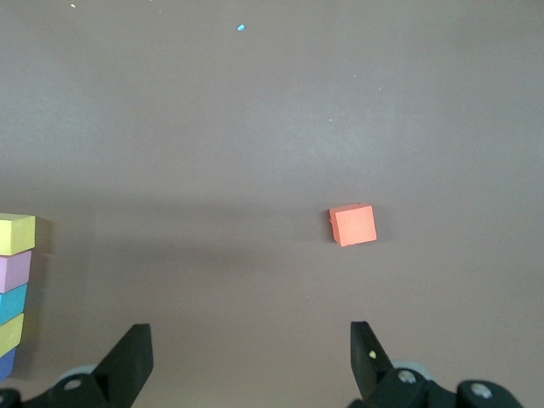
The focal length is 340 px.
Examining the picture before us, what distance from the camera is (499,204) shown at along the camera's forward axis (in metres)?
0.614

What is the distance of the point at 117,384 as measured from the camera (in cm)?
11.8

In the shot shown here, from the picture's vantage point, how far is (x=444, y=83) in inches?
23.21

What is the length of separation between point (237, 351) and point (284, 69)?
53.0cm

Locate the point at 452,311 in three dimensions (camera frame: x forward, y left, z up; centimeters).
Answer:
(63.8, -34.5, -20.5)

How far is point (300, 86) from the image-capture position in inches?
23.30

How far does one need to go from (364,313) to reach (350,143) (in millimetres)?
319

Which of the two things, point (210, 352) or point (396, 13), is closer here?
point (396, 13)

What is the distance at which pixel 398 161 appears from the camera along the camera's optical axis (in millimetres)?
606

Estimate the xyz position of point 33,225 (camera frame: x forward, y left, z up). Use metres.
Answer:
(0.619, 0.438, -0.040)

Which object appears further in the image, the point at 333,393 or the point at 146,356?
the point at 333,393

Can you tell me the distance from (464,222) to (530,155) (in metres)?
0.168

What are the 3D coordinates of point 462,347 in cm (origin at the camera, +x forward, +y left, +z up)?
(64.6, -36.9, -27.8)

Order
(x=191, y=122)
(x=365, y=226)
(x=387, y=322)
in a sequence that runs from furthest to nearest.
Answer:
(x=387, y=322) > (x=191, y=122) > (x=365, y=226)

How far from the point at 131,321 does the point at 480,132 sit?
73.5cm

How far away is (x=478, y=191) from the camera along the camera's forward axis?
24.07 inches

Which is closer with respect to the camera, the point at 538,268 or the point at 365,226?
the point at 365,226

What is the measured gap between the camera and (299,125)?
599 millimetres

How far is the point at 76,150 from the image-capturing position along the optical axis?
606 millimetres

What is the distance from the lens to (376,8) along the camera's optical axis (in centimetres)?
57.6

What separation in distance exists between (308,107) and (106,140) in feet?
1.201

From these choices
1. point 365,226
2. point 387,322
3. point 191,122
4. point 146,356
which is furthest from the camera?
point 387,322

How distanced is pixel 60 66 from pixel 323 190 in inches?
20.16
